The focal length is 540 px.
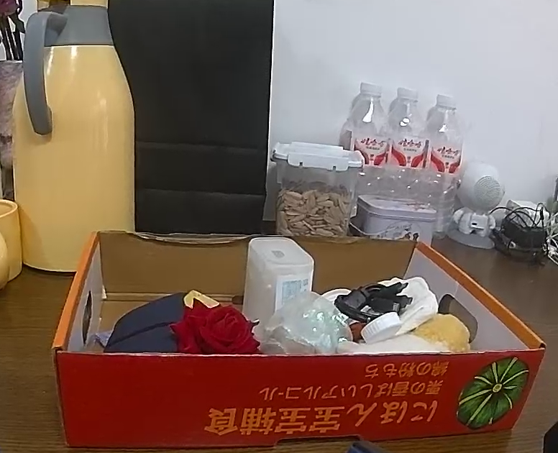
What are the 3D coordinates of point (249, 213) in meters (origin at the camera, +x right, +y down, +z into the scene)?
(-0.039, -0.018, 0.727)

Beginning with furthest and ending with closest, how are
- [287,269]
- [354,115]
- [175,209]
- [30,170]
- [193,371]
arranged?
[354,115] → [175,209] → [30,170] → [287,269] → [193,371]

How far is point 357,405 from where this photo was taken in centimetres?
32.4

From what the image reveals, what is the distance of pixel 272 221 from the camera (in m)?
0.794

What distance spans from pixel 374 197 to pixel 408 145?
10.2 centimetres

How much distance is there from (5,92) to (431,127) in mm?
631

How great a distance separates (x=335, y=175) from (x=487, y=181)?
11.44 inches

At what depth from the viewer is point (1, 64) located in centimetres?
61.1

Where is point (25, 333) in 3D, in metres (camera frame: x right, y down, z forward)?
(-0.222, 0.091, 0.429)

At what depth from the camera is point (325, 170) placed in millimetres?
711

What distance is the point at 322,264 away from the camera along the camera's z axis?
1.789 feet

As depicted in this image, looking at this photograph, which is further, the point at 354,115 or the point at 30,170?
the point at 354,115

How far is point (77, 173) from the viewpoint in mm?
544

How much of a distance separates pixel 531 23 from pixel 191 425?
2.899 ft

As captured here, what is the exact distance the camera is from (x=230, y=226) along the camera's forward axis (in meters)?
0.728

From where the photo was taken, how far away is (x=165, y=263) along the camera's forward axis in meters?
0.509

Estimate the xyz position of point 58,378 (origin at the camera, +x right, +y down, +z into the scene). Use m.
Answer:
(-0.124, 0.085, 0.277)

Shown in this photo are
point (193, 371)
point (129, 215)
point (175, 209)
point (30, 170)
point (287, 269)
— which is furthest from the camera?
point (175, 209)

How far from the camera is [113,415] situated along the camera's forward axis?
0.958 ft

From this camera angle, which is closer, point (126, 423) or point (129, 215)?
point (126, 423)

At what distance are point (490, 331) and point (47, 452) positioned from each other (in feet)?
1.144

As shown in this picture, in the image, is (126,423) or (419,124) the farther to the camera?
(419,124)

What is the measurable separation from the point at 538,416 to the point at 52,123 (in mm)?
535
